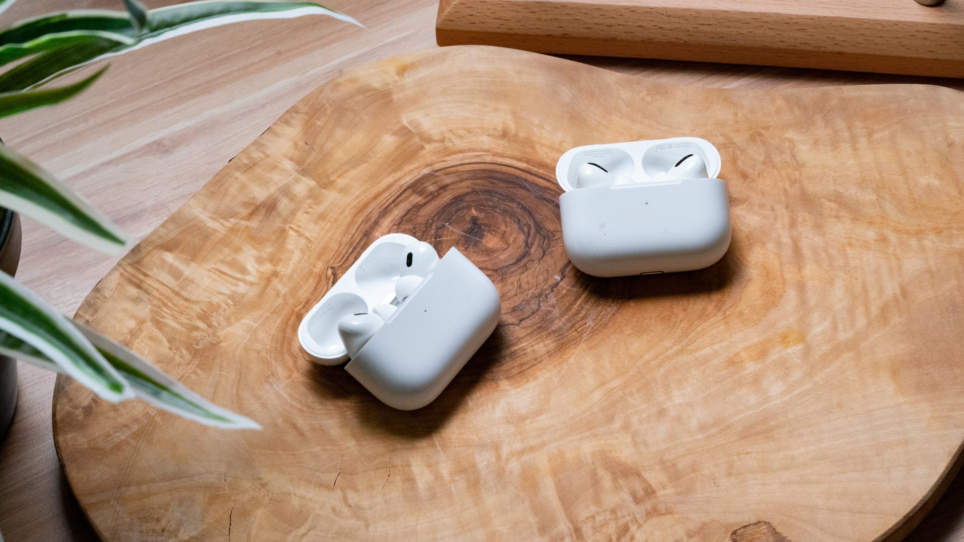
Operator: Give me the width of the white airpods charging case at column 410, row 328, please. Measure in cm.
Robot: I'd say 6.0 centimeters.
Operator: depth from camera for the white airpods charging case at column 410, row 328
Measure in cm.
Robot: Somewhere near 33.6 centimeters.
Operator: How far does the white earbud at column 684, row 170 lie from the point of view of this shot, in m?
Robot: 0.364 meters or so.
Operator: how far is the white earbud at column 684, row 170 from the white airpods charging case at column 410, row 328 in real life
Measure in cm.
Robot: About 11.7 centimeters.
